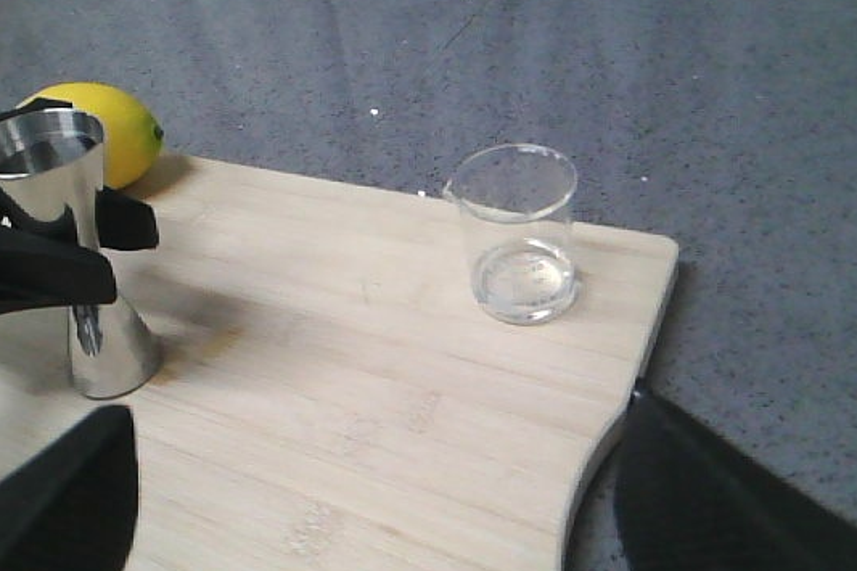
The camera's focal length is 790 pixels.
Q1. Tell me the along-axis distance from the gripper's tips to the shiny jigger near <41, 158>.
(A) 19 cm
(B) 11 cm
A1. (A) 19 cm

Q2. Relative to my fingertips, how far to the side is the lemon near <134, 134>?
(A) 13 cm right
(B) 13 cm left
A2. (B) 13 cm left

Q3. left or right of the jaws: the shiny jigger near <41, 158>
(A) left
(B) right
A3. (A) left

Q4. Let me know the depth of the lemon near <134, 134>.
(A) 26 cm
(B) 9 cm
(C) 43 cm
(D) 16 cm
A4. (C) 43 cm

